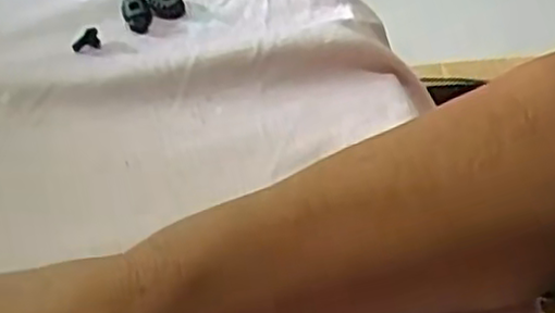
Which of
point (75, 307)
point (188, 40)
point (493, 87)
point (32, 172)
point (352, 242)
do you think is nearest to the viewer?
point (75, 307)

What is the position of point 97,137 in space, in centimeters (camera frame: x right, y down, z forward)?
(-9.3, -1.0, 41.4)

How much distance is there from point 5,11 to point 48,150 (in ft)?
0.44

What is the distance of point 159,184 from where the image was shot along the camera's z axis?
39.2 cm

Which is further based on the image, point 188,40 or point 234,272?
point 188,40

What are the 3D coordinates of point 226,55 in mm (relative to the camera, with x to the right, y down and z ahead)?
(-28, -55, 432)

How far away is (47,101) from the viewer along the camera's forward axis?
1.415ft

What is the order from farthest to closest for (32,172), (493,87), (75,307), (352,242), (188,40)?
(188,40), (32,172), (493,87), (352,242), (75,307)

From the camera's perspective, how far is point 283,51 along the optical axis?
0.43 m

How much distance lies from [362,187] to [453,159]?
36 mm

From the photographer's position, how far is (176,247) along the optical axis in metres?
0.26

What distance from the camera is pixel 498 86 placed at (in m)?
0.32

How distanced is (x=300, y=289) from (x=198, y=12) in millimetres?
258

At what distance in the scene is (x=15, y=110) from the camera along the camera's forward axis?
17.12 inches

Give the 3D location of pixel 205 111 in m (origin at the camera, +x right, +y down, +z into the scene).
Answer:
(-0.038, -0.024, 0.417)

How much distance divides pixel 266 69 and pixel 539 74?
0.15 meters

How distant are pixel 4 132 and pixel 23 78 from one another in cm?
4.0

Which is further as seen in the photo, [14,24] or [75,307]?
[14,24]

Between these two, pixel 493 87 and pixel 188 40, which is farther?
pixel 188 40

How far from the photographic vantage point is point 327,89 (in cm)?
41.9

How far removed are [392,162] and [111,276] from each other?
10.9 centimetres

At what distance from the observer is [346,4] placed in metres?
0.47

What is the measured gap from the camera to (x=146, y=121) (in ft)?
1.36
